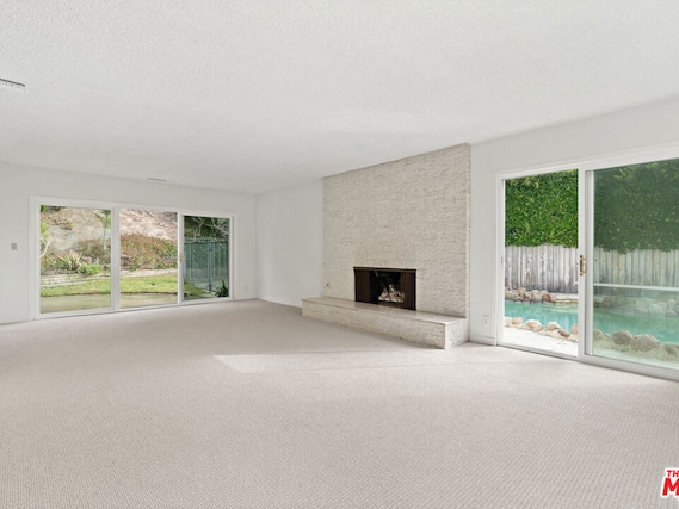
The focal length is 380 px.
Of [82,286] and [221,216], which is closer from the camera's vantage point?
[82,286]

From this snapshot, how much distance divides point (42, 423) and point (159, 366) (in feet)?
3.87

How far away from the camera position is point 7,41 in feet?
7.50

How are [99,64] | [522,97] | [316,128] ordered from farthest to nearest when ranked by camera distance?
[316,128] → [522,97] → [99,64]

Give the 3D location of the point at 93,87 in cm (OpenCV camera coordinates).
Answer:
(-192, -131, 295)

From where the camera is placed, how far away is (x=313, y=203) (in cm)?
701

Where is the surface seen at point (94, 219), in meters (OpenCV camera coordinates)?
(-4.17, -0.59, 6.44)

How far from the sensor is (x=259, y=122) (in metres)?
3.77

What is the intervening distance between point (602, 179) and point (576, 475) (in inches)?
114

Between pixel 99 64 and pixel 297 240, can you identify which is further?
pixel 297 240

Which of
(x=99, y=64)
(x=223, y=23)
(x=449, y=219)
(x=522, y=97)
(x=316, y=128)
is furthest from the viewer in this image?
(x=449, y=219)

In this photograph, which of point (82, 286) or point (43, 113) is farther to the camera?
point (82, 286)

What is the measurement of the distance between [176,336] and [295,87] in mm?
3388

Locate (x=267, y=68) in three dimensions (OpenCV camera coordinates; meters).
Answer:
(-0.51, -1.31, 2.68)

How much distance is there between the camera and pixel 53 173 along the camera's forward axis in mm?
5987

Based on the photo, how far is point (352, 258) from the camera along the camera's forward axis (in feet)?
20.2

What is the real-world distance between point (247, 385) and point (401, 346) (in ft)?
6.36

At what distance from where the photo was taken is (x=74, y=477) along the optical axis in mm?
1783

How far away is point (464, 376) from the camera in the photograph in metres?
3.30

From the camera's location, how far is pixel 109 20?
2101 millimetres

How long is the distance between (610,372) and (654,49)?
261cm

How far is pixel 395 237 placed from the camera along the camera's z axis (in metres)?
5.48

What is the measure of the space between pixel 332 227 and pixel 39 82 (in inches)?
171
